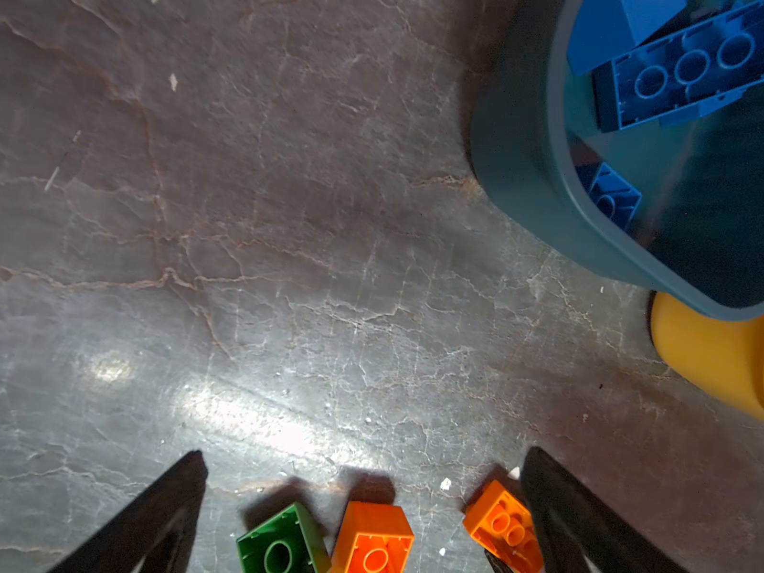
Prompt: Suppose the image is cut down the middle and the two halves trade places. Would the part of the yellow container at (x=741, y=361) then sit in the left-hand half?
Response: yes

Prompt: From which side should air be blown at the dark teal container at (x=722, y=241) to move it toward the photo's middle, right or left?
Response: right

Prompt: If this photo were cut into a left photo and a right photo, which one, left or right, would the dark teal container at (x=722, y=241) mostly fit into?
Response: right

